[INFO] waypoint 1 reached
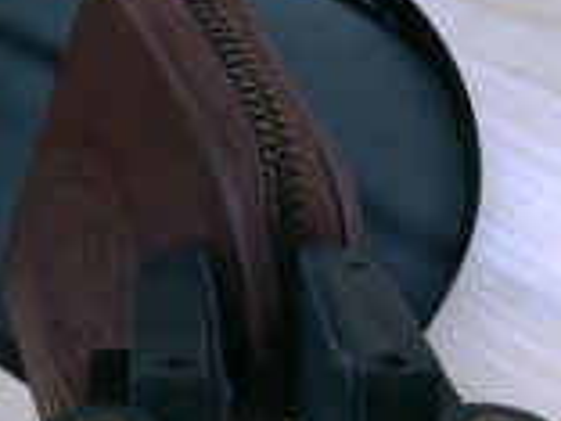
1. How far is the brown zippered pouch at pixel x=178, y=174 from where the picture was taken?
approx. 0.128 meters
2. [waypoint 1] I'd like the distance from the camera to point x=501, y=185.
approx. 0.239 meters
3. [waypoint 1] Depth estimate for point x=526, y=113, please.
approx. 0.240 meters
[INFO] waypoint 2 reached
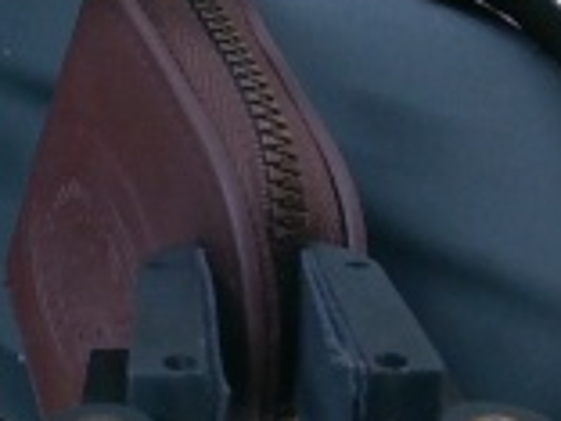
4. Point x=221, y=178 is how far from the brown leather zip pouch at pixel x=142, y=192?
approx. 0.026 meters
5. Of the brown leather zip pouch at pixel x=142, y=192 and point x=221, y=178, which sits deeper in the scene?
the brown leather zip pouch at pixel x=142, y=192
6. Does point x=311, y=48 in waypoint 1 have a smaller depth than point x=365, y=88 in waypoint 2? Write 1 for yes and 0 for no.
0
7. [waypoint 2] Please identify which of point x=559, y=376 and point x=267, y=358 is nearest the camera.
point x=267, y=358
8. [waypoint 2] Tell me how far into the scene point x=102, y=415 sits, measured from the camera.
approx. 0.071 meters
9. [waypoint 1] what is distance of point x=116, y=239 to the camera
approx. 0.148 meters
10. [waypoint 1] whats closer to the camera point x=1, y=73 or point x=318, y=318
point x=318, y=318
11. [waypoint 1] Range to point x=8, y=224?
approx. 0.258 meters
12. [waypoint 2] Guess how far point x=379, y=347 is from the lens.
approx. 0.079 meters
